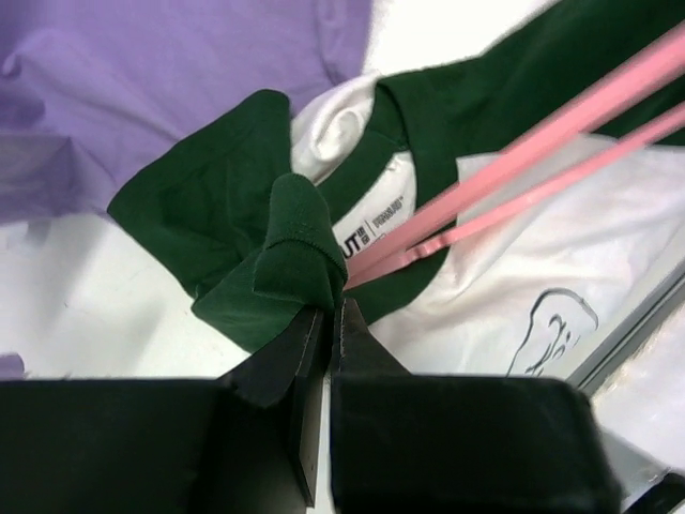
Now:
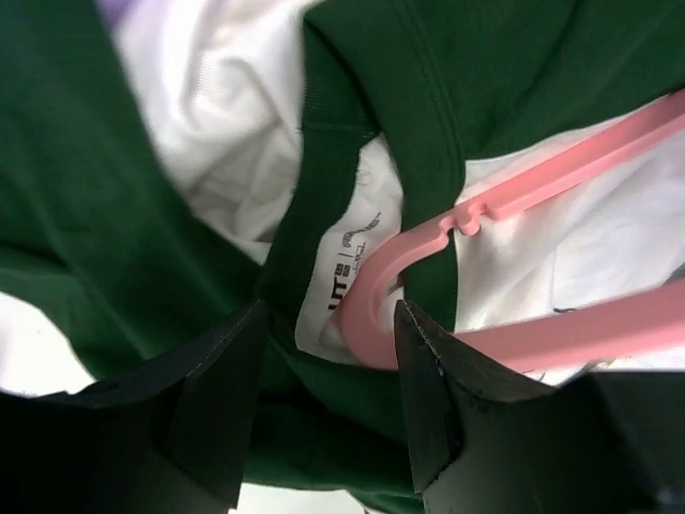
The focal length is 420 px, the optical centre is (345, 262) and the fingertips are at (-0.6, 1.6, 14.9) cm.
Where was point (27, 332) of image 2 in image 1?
[176, 311]
